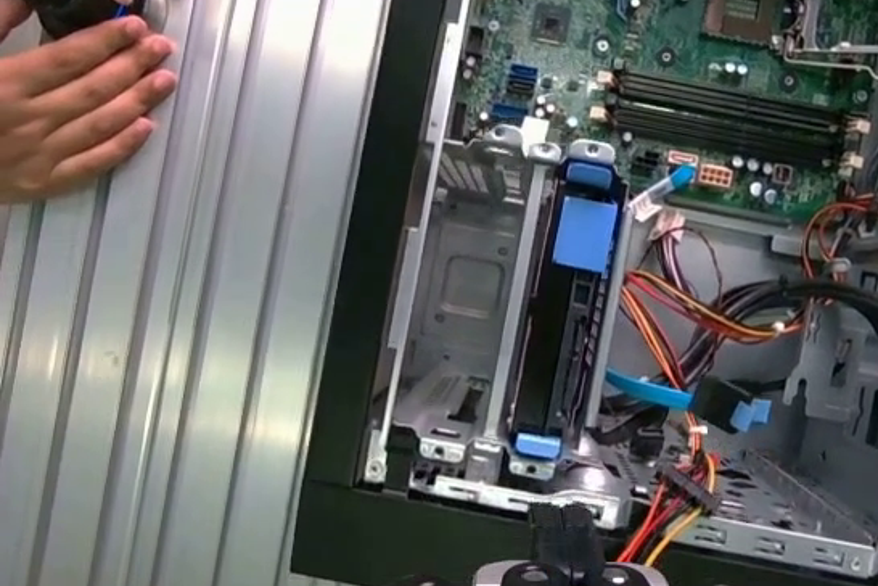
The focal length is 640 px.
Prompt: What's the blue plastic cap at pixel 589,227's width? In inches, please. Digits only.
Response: 0.9

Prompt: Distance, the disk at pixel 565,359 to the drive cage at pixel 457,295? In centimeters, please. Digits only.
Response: 16.6

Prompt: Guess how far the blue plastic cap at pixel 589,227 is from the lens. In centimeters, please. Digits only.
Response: 24.6

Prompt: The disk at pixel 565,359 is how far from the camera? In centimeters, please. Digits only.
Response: 25.2

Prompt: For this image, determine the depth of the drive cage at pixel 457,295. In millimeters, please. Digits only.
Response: 406

